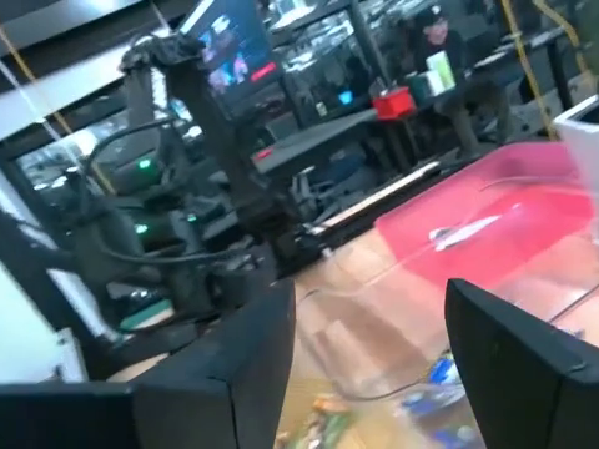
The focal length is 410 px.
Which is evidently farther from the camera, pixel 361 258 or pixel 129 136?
pixel 361 258

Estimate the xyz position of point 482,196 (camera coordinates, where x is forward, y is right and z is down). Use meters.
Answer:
(0.601, 0.279, -0.043)

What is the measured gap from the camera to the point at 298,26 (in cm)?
361.4

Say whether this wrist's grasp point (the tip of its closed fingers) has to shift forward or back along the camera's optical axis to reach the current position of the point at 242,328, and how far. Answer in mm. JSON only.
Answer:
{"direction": "back", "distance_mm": 31}

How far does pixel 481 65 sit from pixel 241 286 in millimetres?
2620

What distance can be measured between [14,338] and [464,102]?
12.570ft

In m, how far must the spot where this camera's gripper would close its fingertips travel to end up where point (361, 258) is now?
0.554

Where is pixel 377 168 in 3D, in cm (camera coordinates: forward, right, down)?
(350.3, 68.3, -48.2)

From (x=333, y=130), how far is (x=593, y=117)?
0.946 m

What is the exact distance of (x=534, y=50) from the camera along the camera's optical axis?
2.662 metres

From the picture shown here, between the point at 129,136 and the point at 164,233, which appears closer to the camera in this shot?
the point at 164,233

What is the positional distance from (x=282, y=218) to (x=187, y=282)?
32.1cm

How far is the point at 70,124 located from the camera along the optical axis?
131.72 inches

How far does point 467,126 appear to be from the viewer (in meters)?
3.125

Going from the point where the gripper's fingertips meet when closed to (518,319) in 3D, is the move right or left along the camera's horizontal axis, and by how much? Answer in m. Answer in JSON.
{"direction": "right", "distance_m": 0.024}

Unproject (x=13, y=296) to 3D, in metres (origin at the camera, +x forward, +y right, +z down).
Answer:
(3.216, -2.174, 0.547)

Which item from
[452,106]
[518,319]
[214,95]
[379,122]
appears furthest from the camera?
[452,106]

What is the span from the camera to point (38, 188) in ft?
11.214

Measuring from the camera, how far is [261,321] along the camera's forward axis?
7.9cm

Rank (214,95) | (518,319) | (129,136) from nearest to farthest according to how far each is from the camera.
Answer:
1. (518,319)
2. (129,136)
3. (214,95)

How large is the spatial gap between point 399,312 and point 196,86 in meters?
0.433

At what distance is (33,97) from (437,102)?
9.553 feet

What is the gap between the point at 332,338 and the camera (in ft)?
1.598

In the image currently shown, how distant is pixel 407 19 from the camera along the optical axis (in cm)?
342.2

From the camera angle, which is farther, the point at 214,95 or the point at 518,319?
the point at 214,95

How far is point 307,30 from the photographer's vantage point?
11.883 feet

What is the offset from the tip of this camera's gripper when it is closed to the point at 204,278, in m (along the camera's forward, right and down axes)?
(0.317, -0.116, 0.037)
